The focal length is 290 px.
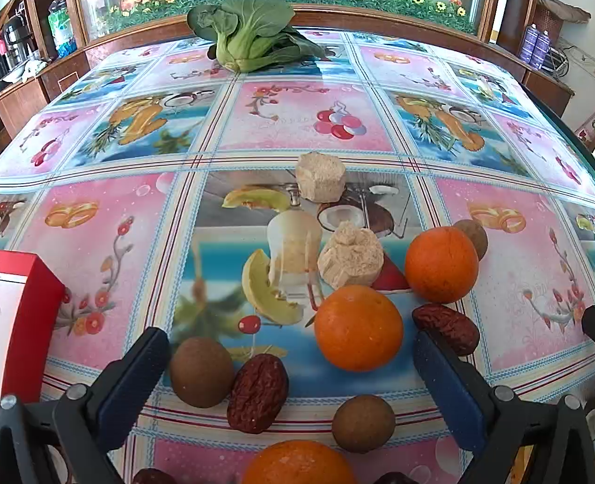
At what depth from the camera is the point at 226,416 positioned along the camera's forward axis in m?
0.09

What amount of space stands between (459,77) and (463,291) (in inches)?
14.77

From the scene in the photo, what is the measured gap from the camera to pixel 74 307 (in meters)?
0.11

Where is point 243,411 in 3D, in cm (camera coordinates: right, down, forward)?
(-1.7, 5.5, 8.2)

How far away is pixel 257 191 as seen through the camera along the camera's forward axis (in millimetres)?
158

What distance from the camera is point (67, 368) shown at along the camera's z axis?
0.09 meters

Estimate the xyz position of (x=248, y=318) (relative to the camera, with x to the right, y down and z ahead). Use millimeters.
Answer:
(-20, 31, 115)

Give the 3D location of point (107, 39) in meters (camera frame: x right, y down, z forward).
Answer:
(-0.773, -0.846, 0.768)

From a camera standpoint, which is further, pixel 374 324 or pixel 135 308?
pixel 135 308

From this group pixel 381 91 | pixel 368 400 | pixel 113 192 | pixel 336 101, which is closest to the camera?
pixel 368 400

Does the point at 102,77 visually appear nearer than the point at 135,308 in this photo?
No

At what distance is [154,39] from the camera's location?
32.42 inches

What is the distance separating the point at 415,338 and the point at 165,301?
0.11 meters

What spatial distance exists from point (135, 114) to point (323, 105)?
0.17m

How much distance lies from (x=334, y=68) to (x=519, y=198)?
240 millimetres

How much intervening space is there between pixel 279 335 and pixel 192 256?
5.7cm

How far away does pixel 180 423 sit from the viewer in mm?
86

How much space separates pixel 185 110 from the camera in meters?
0.22

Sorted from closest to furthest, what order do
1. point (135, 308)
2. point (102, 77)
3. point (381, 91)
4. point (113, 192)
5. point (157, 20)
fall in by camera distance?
point (135, 308) < point (113, 192) < point (381, 91) < point (102, 77) < point (157, 20)

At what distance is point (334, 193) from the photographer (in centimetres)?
14.7

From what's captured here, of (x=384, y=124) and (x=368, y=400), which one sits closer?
(x=368, y=400)

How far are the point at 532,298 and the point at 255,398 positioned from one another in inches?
5.98

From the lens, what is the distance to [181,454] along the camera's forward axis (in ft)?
0.26
